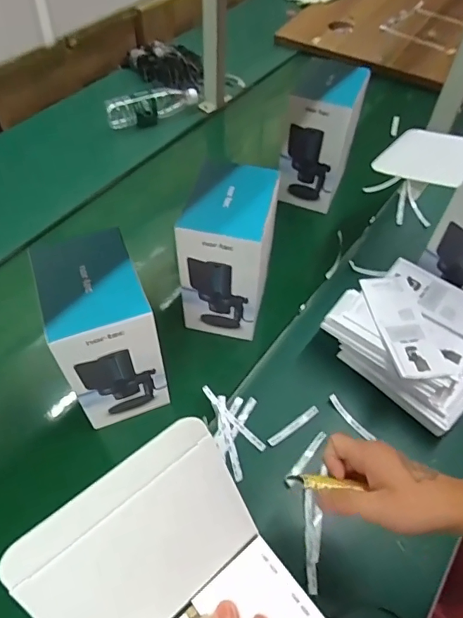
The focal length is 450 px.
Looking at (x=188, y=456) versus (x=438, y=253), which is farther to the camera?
(x=438, y=253)

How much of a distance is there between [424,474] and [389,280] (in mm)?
391

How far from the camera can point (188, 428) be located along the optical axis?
30.4 centimetres

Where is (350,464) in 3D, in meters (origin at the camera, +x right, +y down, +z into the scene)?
(0.112, 0.146, 0.428)

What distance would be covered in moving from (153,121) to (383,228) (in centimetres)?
62.0

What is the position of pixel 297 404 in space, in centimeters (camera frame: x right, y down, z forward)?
(9.9, 14.4, 68.5)

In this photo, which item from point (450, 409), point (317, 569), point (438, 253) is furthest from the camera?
point (438, 253)

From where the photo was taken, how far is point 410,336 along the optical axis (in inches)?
25.93

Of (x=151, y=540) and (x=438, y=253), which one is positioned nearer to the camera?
(x=151, y=540)

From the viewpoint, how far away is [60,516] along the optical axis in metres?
0.27

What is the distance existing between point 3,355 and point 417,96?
4.300 ft

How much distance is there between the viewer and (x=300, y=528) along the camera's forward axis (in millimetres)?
584

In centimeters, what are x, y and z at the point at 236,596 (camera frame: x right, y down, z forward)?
(0.4, 21.8, 34.6)

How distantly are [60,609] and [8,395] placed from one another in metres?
1.01

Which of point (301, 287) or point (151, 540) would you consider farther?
point (301, 287)

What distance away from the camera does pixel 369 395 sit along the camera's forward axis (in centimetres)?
69.8

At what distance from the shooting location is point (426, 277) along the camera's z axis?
739 mm

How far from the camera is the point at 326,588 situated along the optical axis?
547 millimetres

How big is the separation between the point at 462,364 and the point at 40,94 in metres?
1.18

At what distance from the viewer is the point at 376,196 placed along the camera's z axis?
38.73 inches

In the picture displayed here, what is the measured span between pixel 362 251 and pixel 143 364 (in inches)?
19.10

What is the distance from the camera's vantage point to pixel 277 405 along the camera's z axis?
68.4cm

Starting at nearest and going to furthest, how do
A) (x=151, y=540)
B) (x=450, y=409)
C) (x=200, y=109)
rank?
1. (x=151, y=540)
2. (x=450, y=409)
3. (x=200, y=109)
